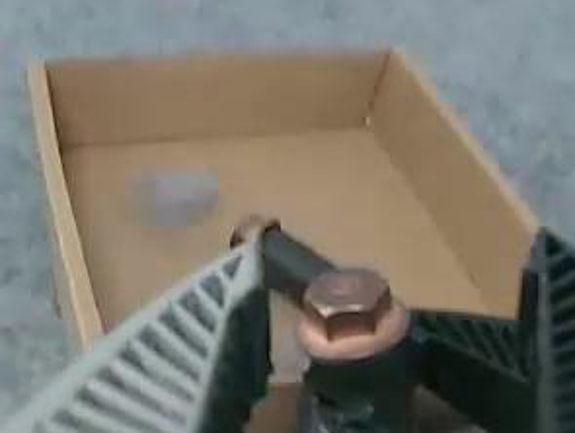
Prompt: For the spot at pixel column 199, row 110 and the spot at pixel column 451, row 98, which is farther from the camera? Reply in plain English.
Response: The spot at pixel column 451, row 98 is the farther one.

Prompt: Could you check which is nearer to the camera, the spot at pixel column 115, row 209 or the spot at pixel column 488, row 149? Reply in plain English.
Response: That would be the spot at pixel column 115, row 209.

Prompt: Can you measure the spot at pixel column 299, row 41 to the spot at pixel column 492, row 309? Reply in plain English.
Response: It's about 7 inches.

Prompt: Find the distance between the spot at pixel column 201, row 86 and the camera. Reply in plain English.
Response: That's 14 inches.

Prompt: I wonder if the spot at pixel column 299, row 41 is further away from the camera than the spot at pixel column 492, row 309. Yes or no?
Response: yes

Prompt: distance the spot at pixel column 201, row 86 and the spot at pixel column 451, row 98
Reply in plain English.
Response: About 5 inches.

